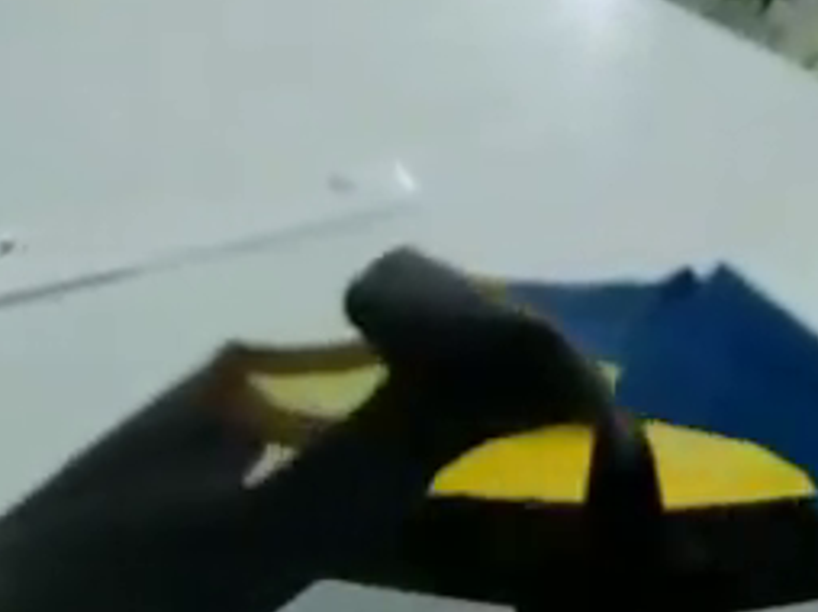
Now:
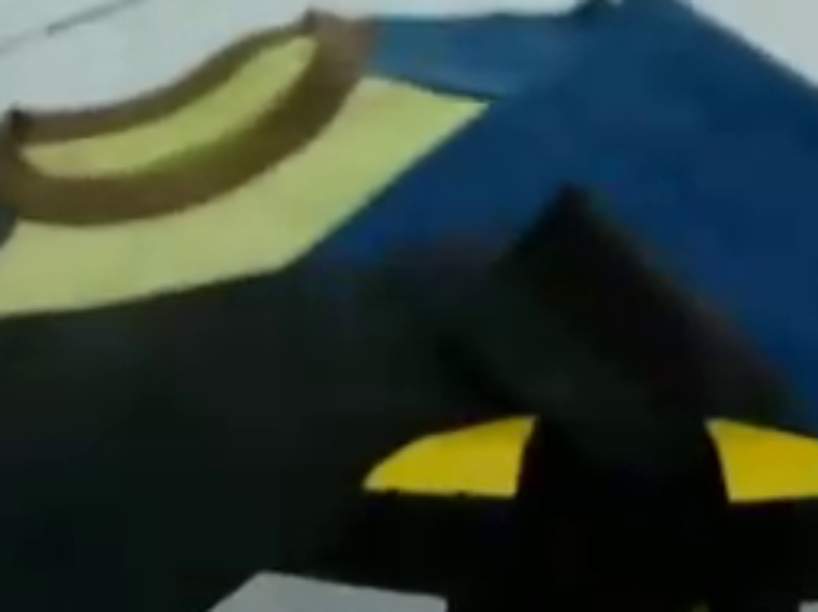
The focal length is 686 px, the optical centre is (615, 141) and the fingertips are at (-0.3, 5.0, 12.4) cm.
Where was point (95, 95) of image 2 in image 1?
[294, 333]
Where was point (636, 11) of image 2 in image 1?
[717, 291]
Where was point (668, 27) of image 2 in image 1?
[741, 306]
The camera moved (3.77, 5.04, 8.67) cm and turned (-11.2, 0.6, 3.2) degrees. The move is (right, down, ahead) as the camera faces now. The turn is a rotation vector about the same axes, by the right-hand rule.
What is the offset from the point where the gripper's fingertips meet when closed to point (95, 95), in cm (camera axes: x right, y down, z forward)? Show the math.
Match in image 1: (294, 333)
Lens distortion: too large to triangulate
Depth ≈ 18.2 cm
Right of the camera ≈ -17.6 cm
Down from the camera ≈ -1.6 cm
From the fingertips = (right, down, depth) − fingertips = (-17.6, -1.6, 18.2) − (-0.3, 5.0, 12.4) = (-17.3, -6.6, 5.8) cm
Between the fingers? no
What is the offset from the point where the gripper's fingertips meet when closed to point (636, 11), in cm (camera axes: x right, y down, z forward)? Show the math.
Match in image 1: (717, 291)
Lens distortion: small
With the camera's turn undone = (717, 291) rotated by (11.2, -0.6, -3.2) degrees = (712, 149)
Shift in y = 149 − 11 = 138 px
Pixels from centre = 149 − 141 = 8 px
Depth = (focal length × move down − pixels from centre × move ahead) ÷ shift = (686 × 5.04 − 8 × 8.67) ÷ 138 = (3457.44 − 69.36) ÷ 138 = 3388.08 ÷ 138 = 24.6 cm
Right of the camera = (x − centre x) × depth ÷ focal length = (636 − 615) × 24.6 ÷ 686 = 0.8 cm
Down from the camera = (y − centre y) × depth ÷ focal length = (11 − 141) × 24.6 ÷ 686 = -4.7 cm
From the fingertips = (right, down, depth) − fingertips = (0.8, -4.7, 24.6) − (-0.3, 5.0, 12.4) = (1.1, -9.7, 12.2) cm
Between the fingers? no
